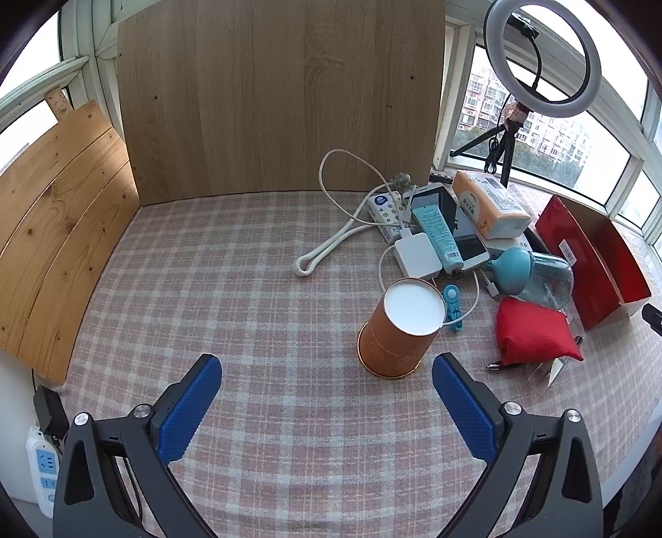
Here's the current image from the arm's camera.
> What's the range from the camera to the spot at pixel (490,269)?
0.28 m
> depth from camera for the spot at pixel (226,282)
0.29 m
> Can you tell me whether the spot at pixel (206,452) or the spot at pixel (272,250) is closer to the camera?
The spot at pixel (206,452)
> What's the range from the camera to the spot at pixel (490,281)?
0.29 m
